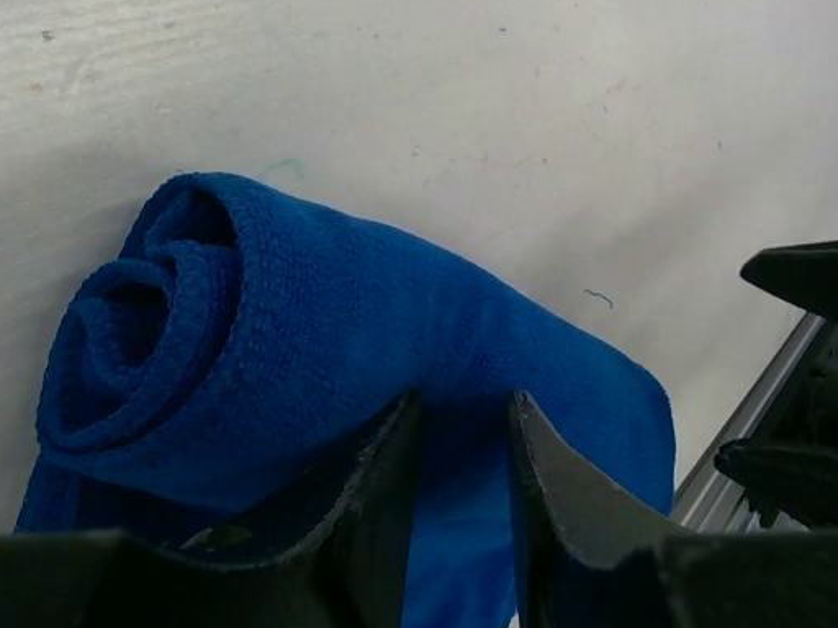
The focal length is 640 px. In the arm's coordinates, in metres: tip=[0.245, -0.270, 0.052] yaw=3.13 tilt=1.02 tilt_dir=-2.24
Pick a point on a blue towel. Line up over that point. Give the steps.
Blue towel: pixel (256, 321)
Spot straight below the gripper: (463, 400)
Error right in the image ≈ -0.053 m
Error up in the image ≈ 0.023 m
Image right, in the arm's axes = (cos(yaw), sin(yaw)) = (cos(3.13), sin(3.13)) = (-1.000, 0.012)
Image up, in the arm's axes = (-sin(yaw), cos(yaw)) = (-0.012, -1.000)
Move = error right × image right + error up × image up = -0.053 × (-1.000, 0.012) + 0.023 × (-0.012, -1.000) = (0.053, -0.024) m
New position = tip + move = (0.245, -0.270) + (0.053, -0.024) = (0.298, -0.294) m
Length of the move = √(0.053² + (-0.024)²) = 0.058 m
Lined up before moving (within 0.02 m)? 0.058 ≥ 0.02, so no
